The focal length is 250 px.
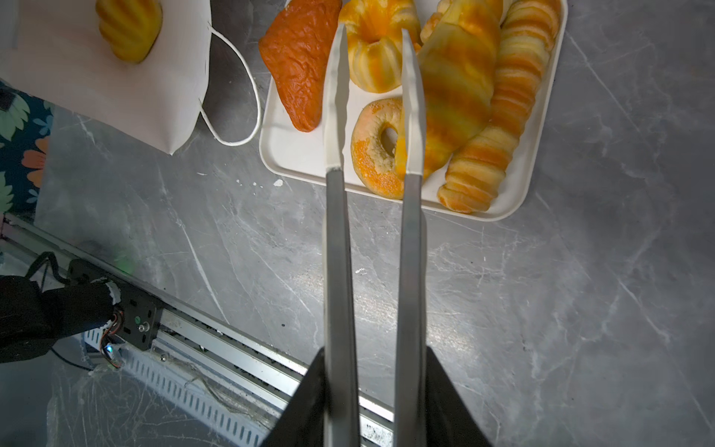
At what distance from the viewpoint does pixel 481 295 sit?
0.255 metres

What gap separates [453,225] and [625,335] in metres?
0.173

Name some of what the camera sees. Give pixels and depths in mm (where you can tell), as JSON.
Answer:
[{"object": "bagel", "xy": [370, 161], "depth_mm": 247}, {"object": "fluted ring bun", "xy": [374, 54]}, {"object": "twisted roll", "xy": [455, 88], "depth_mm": 187}, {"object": "ribbed loaf", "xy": [511, 108], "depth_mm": 221}, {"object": "tray", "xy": [294, 157], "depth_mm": 310}, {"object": "loose white cord handle", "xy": [257, 96]}]

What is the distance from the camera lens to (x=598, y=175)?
0.761 ft

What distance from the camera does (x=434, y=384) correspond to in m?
0.073

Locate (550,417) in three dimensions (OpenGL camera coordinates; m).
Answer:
(0.167, -0.179, -0.238)

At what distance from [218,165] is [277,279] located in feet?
0.566

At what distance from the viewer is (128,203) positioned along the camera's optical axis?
1.273ft

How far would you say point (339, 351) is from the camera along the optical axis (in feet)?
0.249

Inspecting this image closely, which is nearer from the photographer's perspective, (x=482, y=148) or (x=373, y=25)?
(x=482, y=148)

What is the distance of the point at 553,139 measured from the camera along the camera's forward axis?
242 mm

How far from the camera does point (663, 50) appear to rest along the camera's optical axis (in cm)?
22.1

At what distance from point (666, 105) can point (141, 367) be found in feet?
2.250

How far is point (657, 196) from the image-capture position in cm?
22.0

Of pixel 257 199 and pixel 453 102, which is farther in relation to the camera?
pixel 257 199

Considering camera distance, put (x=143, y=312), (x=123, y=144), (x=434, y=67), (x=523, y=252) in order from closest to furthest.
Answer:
(x=434, y=67), (x=523, y=252), (x=143, y=312), (x=123, y=144)

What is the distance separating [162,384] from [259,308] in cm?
19.1

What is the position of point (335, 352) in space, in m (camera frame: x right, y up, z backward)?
(-0.012, -0.039, -0.076)
